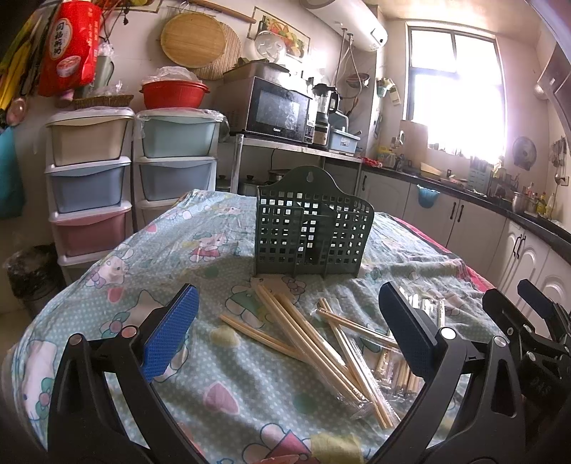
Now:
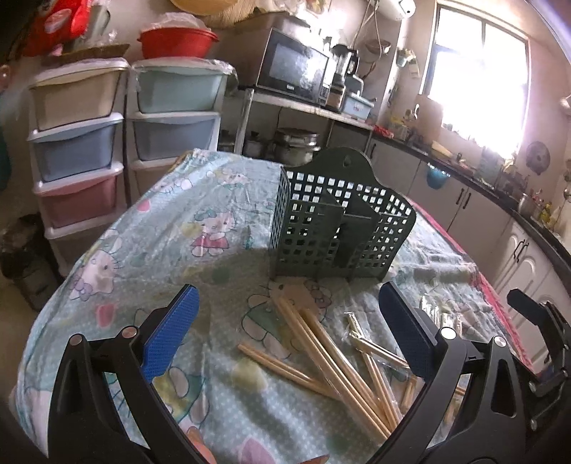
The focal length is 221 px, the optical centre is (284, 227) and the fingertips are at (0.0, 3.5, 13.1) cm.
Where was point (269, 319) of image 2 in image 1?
[249, 301]
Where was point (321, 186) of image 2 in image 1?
[291, 200]
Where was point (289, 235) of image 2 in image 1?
[263, 235]
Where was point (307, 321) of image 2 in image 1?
[282, 302]
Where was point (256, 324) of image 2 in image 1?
[237, 304]
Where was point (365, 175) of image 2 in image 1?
[328, 187]
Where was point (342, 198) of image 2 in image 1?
[310, 208]
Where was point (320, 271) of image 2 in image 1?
[295, 268]
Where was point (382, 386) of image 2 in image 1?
[351, 354]
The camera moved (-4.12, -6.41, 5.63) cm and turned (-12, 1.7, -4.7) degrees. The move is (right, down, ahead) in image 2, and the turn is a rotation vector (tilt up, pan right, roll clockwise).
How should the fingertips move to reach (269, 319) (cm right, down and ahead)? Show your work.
Same point in image 1: (249, 301)
Lens distortion: small
Corrected for the turn = (249, 301) rotated by (12, -1.7, 4.7) degrees = (240, 249)
Disparity in y = 249 - 319 = -70 px
Pixels from centre = 249 - 227 = 22 px
Depth = (focal length · move down - pixels from centre · move ahead) / disparity = (221 · (-6.41) - 22 · 5.63) / (-70) = (-1416.61 - 123.86) / (-70) = -1540.47 / (-70) = 22.0 cm
Right of the camera ≈ -1.6 cm
Down from the camera ≈ 9.8 cm
Offset = (right, down, depth) - fingertips = (-1.6, 9.8, 22.0) - (0.0, 3.5, 13.1) = (-1.6, 6.3, 8.9) cm
Would the fingertips close on that exact spot? no
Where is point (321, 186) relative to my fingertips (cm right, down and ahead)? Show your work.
Same point in image 1: (291, 200)
Lens distortion: small
Corrected for the turn = (291, 200) rotated by (12, -1.7, 4.7) degrees = (289, 152)
Disparity in y = 152 - 186 = -34 px
Pixels from centre = 152 - 227 = -75 px
Depth = (focal length · move down - pixels from centre · move ahead) / disparity = (221 · (-6.41) - (-75) · 5.63) / (-34) = (-1416.61 - (-422.25)) / (-34) = -994.36 / (-34) = 29.2 cm
Right of the camera ≈ 5.0 cm
Down from the camera ≈ -5.6 cm
Offset = (right, down, depth) - fingertips = (5.0, -5.6, 29.2) - (0.0, 3.5, 13.1) = (5.0, -9.1, 16.1) cm
Would the fingertips close on that exact spot? no
